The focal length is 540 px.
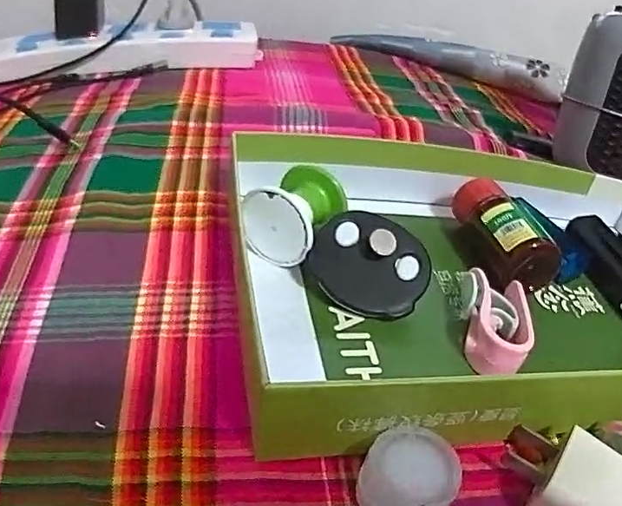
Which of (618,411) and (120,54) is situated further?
(120,54)

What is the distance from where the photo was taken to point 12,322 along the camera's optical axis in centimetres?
17.8

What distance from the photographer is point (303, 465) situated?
147 millimetres

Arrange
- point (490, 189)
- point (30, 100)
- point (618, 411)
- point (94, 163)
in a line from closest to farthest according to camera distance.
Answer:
point (618, 411), point (490, 189), point (94, 163), point (30, 100)

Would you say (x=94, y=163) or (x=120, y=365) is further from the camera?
(x=94, y=163)

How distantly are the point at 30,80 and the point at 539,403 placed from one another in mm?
425

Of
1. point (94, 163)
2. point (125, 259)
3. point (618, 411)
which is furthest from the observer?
point (94, 163)

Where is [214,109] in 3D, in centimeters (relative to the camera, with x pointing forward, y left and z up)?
(32.8, 6.0, 9.3)

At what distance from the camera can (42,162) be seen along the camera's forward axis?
0.273 meters

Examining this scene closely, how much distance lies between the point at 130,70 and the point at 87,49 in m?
0.043

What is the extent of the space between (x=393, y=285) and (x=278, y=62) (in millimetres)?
319

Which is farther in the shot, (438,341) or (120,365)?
(438,341)

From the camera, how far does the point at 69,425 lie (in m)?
0.147

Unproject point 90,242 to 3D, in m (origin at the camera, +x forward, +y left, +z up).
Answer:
(0.218, 0.094, 0.008)

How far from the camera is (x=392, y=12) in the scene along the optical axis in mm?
631

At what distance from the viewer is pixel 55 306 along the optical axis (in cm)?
18.7

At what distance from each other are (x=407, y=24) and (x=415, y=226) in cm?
48.8

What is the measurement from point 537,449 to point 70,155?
0.272m

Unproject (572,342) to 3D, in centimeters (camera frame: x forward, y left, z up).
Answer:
(20.8, -11.2, -3.4)

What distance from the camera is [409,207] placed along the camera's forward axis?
267mm

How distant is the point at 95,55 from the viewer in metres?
0.392

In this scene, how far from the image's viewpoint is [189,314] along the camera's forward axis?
0.625 ft

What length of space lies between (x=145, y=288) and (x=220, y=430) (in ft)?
0.237
